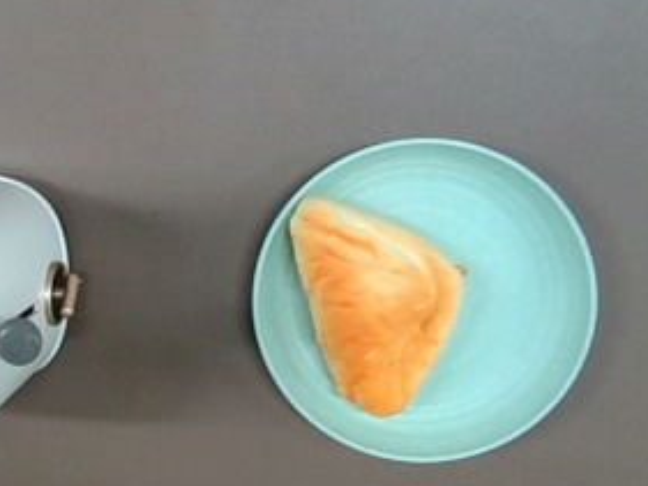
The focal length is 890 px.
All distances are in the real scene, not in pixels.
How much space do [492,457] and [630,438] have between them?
0.271 ft

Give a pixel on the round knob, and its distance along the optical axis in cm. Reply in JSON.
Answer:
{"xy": [61, 293], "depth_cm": 52.3}

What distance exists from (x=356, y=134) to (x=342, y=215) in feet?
0.179

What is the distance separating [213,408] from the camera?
57.8 centimetres

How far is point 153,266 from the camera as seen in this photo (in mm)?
561

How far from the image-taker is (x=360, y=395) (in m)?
0.543

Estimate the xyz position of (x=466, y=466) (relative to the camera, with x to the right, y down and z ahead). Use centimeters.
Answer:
(8.8, 14.1, 58.1)

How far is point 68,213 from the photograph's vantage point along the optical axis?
0.555 metres

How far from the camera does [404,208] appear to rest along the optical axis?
0.543 meters

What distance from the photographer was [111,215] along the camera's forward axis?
55.5 centimetres

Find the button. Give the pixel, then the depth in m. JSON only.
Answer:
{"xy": [12, 342], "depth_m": 0.422}

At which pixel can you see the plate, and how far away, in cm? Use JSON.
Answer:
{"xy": [526, 376], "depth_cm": 55.9}

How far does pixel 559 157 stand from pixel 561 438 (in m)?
0.174

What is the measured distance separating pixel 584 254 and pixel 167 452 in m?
0.289

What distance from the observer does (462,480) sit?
1.912 ft

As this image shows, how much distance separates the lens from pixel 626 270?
0.555m

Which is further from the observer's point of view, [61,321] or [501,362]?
[501,362]

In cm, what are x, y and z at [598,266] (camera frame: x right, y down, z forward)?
(16.0, 1.4, 55.5)

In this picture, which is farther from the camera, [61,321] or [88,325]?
[88,325]
